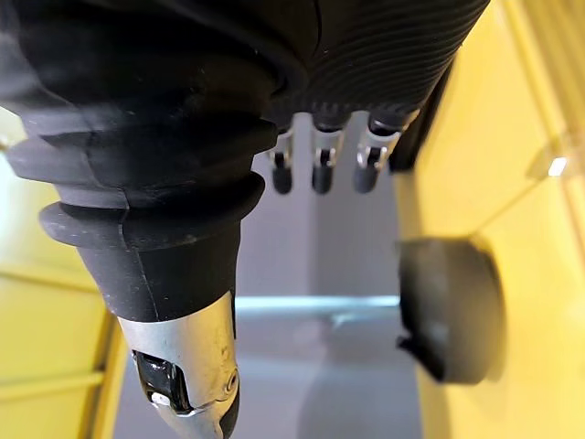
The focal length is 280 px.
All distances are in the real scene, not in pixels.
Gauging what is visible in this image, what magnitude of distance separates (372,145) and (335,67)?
0.286 ft

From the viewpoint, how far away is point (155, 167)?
0.05m

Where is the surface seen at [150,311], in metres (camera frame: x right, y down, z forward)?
(-0.037, 0.022, 0.075)

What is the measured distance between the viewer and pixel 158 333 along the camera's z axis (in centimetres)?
7.9

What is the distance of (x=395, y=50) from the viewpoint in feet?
0.24

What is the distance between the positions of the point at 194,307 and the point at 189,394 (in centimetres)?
3.7

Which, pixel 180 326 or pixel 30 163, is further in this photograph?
pixel 180 326

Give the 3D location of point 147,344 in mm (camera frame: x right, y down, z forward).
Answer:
(-40, 33, 81)

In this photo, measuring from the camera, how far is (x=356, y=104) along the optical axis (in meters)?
0.09

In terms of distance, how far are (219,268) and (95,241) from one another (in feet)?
0.10

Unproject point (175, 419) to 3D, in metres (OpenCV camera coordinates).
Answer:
(-0.039, 0.066, 0.097)

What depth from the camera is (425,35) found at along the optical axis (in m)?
0.07

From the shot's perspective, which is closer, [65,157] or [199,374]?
[65,157]

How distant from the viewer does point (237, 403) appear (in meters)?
0.11

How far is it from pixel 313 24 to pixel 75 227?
2.73 inches

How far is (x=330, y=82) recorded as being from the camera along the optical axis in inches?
3.20

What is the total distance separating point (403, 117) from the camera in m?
0.11

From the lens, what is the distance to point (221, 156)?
58 millimetres

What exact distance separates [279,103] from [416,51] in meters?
0.04

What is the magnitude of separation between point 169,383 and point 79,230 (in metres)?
0.06

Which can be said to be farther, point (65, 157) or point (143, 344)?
point (143, 344)
